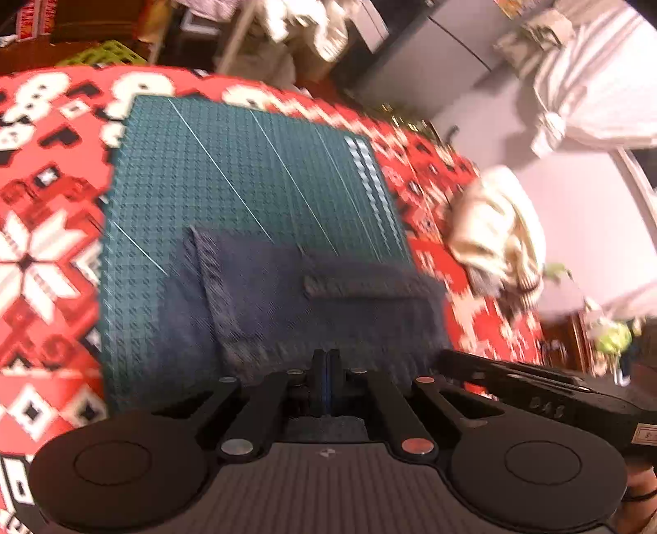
Is point (250, 243) out past 40 centimetres from the camera?

Nope.

Point (366, 377) nearer to the lens than point (428, 259)?

Yep.

Compare the depth of point (307, 121) and point (561, 202); which is closer to the camera?

point (307, 121)

please estimate depth for point (201, 65)
In cm, please.

95.3

How far into the scene is point (140, 99), counting from the camera? In cm, please.

22.2

So how far is point (250, 243) from point (366, 377)? In cm, please.

13.4

